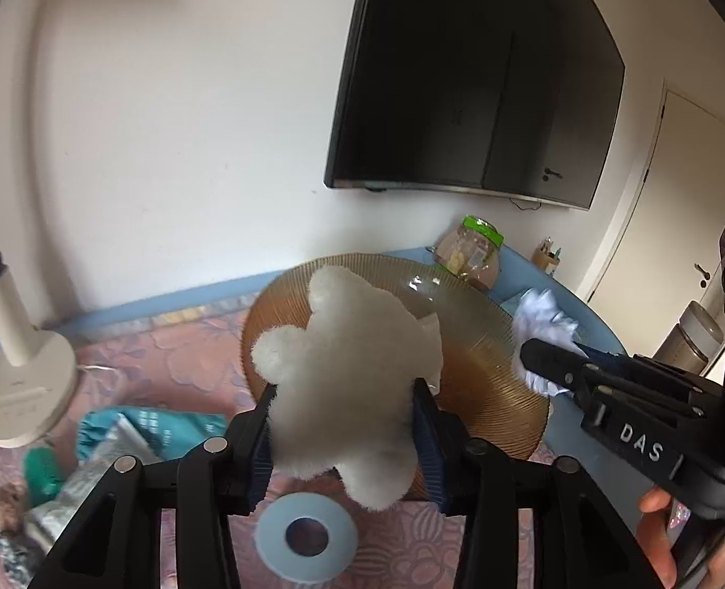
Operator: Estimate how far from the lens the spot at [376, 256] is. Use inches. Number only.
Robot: 14.1
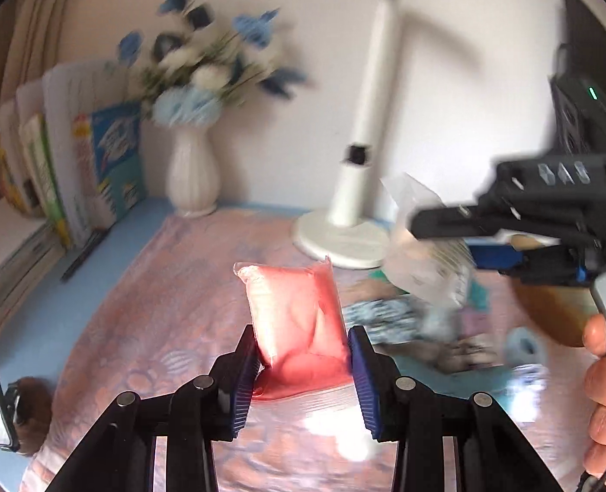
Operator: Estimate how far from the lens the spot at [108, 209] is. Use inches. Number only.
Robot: 14.9
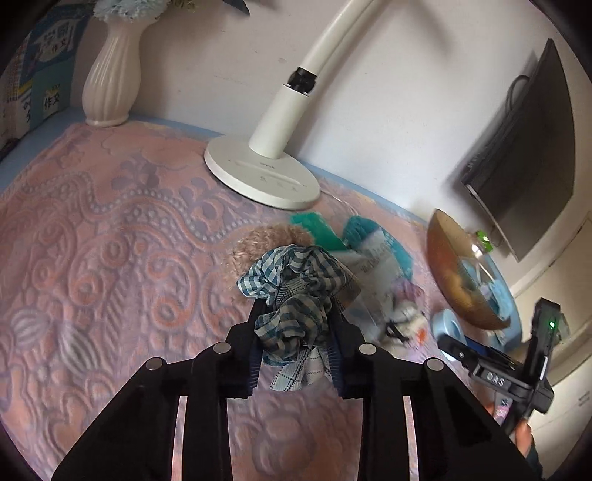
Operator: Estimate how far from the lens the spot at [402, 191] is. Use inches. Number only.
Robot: 19.2
